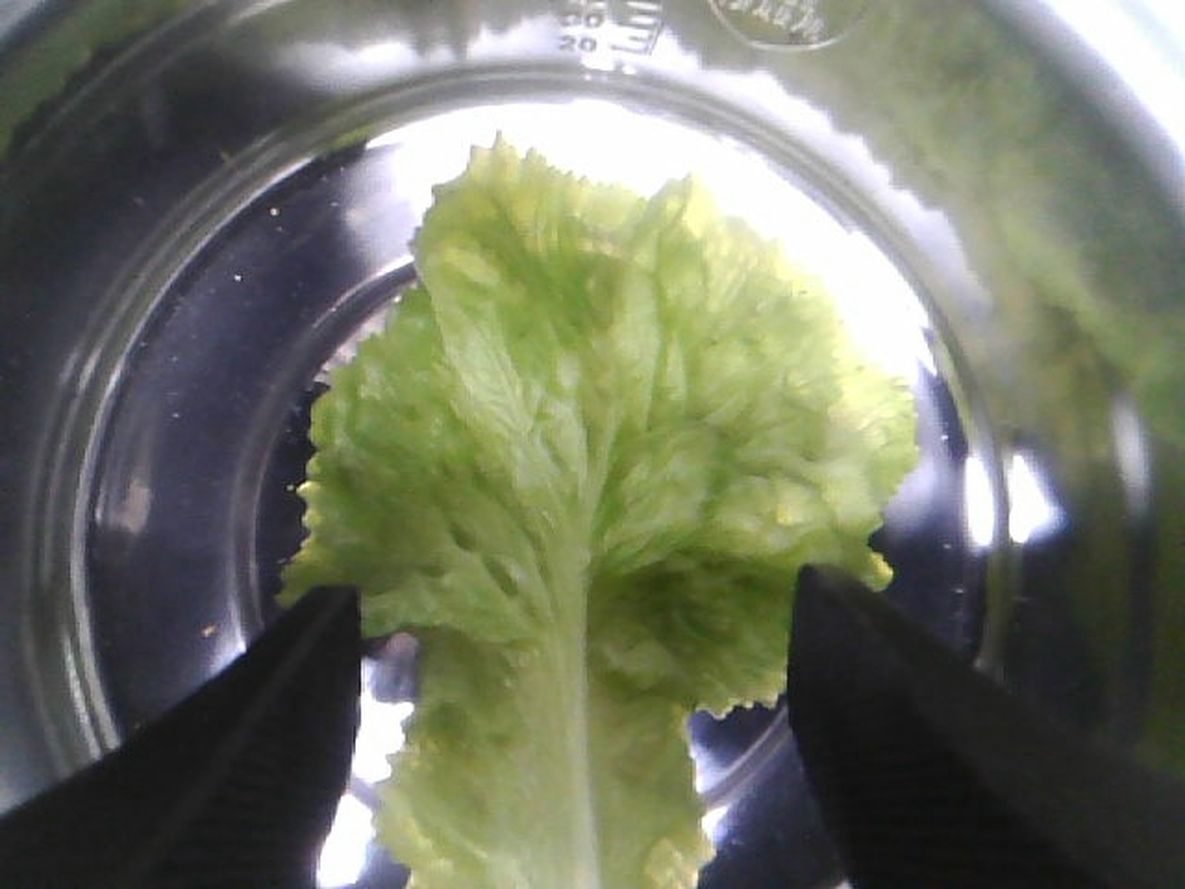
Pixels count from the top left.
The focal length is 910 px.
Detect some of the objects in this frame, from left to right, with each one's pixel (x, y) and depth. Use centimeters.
1. stainless steel bowl: [204, 204], 17.2 cm
2. green lettuce leaf: [593, 460], 17.7 cm

